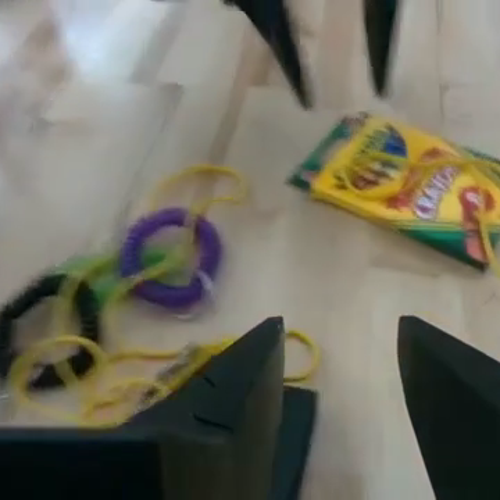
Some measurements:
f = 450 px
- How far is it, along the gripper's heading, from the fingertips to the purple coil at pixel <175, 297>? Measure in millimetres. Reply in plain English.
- Looking down the gripper's axis, the fingertips are behind the purple coil at pixel <175, 297> by 85 millimetres.
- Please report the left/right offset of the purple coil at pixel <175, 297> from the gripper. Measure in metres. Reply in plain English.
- Taken left-right from the claw, the purple coil at pixel <175, 297> is located 0.068 metres to the left.
